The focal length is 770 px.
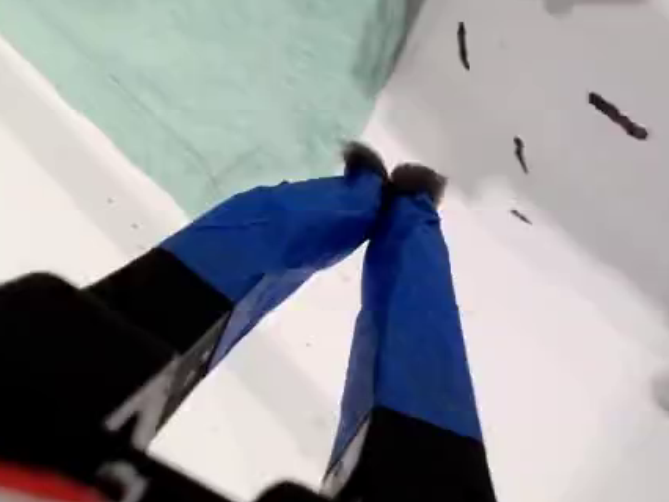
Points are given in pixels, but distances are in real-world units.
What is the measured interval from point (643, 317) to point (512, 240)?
39mm

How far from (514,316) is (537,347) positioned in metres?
0.011

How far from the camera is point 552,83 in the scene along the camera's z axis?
0.599 feet

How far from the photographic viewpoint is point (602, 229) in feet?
0.627

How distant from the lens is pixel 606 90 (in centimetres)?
17.5

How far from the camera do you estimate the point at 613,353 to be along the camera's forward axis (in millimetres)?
206

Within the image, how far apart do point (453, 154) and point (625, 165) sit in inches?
1.86

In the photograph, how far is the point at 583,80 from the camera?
178 mm

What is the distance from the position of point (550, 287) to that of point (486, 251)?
2.1 cm

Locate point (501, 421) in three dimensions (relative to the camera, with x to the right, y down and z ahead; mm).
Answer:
(53, 54, 243)

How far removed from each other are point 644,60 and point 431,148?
0.063 m

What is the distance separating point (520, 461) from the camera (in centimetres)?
24.6

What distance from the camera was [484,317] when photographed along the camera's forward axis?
228 millimetres

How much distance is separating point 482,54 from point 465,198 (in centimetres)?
4.1

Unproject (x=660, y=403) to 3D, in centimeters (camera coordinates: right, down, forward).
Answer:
(8.8, 4.1, 20.4)

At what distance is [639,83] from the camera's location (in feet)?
0.559

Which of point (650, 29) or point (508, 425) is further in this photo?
point (508, 425)

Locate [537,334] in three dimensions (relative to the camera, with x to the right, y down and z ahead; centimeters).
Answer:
(5.9, 2.4, 21.9)

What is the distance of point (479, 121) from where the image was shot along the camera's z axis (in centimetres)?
20.0
